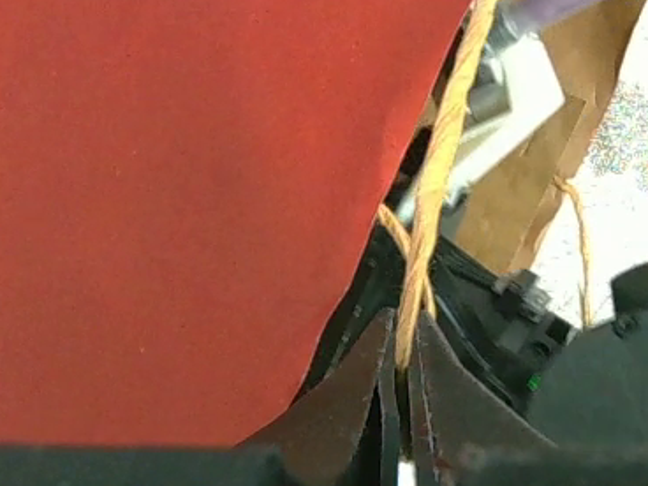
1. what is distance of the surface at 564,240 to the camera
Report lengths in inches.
~14.7 in
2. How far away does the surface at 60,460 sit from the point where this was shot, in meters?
~0.036 m
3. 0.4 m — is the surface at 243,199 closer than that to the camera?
yes
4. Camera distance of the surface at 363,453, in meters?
~0.076 m
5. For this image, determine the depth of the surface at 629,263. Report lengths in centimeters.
~37.3 cm
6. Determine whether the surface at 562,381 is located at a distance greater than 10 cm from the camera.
yes
